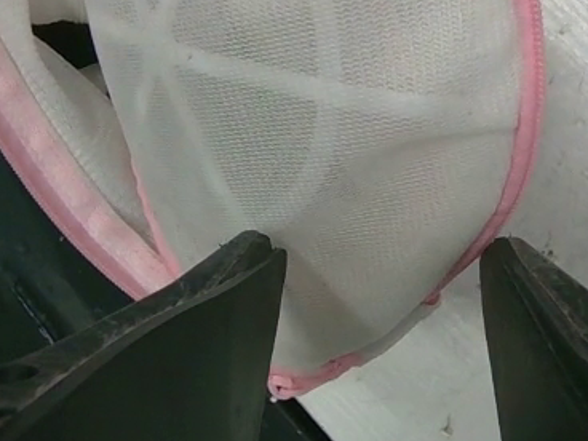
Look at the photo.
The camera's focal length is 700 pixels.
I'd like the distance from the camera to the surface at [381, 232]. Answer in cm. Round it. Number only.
14

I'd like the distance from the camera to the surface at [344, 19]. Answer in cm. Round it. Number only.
12

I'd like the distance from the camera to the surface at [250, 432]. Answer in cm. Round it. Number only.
13

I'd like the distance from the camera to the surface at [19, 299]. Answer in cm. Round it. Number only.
32

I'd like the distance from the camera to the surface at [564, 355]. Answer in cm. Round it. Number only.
8

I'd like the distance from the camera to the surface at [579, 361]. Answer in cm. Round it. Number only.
8

